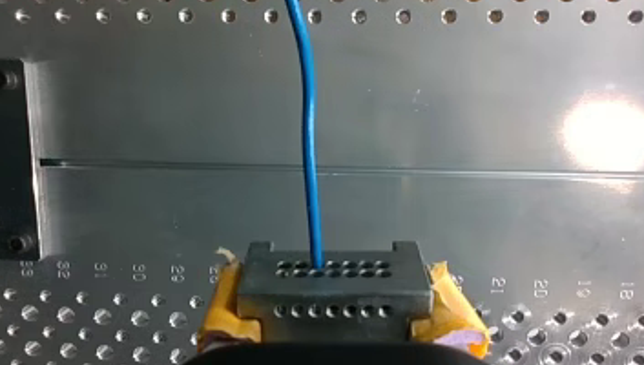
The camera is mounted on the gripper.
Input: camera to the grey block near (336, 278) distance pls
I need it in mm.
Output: 127
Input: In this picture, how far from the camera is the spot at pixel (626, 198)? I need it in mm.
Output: 254
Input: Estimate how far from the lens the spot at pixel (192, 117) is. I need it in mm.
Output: 266
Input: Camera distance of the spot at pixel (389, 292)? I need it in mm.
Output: 121
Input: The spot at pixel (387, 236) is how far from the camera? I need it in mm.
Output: 267
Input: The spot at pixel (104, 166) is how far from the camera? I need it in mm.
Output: 274
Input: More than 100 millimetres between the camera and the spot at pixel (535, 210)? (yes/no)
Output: yes
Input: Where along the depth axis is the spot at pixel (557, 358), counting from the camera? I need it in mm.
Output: 268
